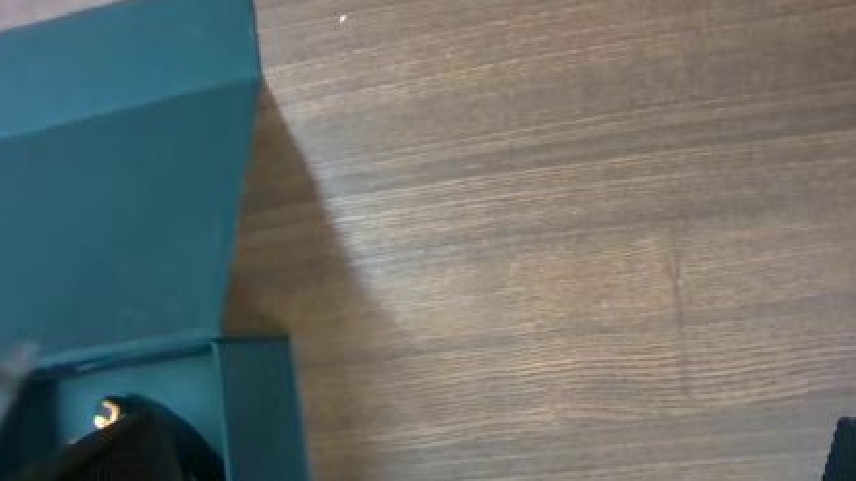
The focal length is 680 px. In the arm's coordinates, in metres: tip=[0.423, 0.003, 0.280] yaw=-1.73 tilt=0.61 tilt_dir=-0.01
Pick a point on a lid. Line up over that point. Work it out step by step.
Lid: at (83, 253)
Spot straight below the gripper: (558, 351)
Error right in the picture ≈ -0.263 m
Error up in the picture ≈ 0.052 m
Picture right, in the arm's axes = (cos(yaw), sin(yaw)) = (cos(-1.73), sin(-1.73)) = (-0.159, -0.987)
Picture up, in the arm's axes = (-sin(yaw), cos(yaw)) = (0.987, -0.159)
Move = error right * picture right + error up * picture up = -0.263 * (-0.159, -0.987) + 0.052 * (0.987, -0.159) = (0.093, 0.251) m
Target = tip + move = (0.423, 0.003) + (0.093, 0.251) = (0.516, 0.254) m
Length of the move = sqrt(0.093^2 + 0.251^2) = 0.268 m
Lined up already (within 0.02 m)? 0.268 >= 0.02, so no
